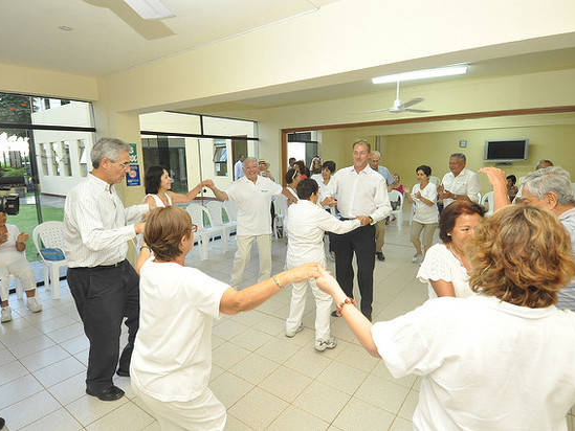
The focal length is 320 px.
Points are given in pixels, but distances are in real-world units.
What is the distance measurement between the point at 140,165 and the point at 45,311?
7.76 ft

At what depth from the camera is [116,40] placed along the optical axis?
3.32 meters

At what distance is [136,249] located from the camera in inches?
190

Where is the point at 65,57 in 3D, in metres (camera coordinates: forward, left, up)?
(3.74, 2.60, 1.86)

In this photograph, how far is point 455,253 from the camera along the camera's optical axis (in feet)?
5.76

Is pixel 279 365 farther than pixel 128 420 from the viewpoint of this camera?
Yes

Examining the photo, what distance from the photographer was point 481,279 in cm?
92

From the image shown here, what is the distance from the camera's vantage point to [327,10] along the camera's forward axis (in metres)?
2.76

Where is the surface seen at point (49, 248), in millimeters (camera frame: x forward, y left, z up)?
(4274, 3184, -442)

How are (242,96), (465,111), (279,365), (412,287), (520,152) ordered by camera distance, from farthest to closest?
(520,152) → (465,111) → (412,287) → (242,96) → (279,365)

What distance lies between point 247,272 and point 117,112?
304 cm

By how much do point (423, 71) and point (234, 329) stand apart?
4443 mm

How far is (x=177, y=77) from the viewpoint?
391cm

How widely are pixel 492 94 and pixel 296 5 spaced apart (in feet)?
14.5

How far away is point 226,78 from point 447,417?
347 cm

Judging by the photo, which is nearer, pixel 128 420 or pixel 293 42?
pixel 128 420

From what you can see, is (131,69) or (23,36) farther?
(131,69)

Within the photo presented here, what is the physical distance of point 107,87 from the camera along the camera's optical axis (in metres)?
4.67

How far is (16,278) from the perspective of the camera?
13.2 feet

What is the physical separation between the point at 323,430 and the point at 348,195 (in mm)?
2147

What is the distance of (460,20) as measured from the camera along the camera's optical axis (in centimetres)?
227

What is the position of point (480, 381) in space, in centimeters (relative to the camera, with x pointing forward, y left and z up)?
(87, -52, -45)

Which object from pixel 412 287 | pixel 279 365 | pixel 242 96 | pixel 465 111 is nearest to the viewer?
pixel 279 365
